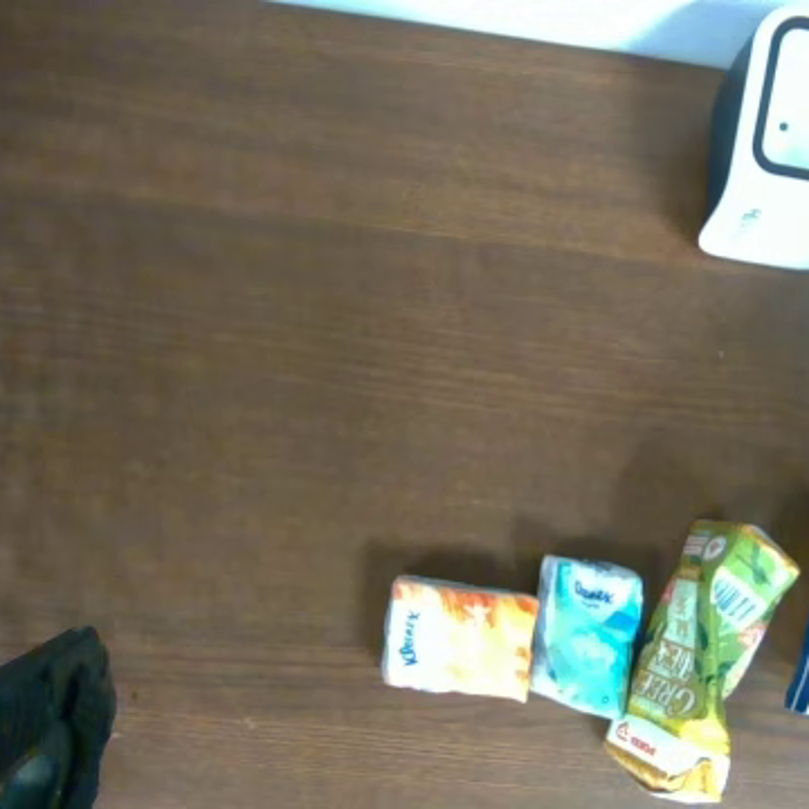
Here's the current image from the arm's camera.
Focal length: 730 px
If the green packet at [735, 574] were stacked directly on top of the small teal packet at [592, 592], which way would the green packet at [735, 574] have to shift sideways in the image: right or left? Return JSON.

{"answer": "left"}

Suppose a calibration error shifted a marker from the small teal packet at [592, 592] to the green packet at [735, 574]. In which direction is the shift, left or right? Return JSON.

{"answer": "right"}

